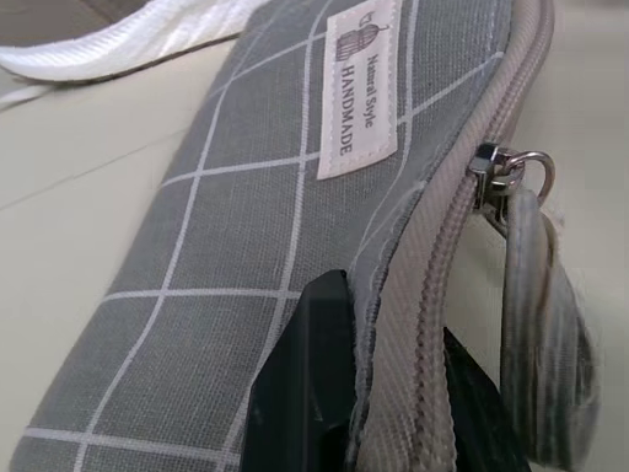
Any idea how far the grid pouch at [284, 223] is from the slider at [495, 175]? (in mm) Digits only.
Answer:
56
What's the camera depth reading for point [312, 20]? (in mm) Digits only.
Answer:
158
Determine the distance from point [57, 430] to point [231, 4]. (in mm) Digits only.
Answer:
262
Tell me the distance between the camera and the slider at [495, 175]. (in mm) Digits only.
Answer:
81
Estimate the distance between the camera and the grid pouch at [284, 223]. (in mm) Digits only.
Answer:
122
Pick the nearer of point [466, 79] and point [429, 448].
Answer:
point [429, 448]
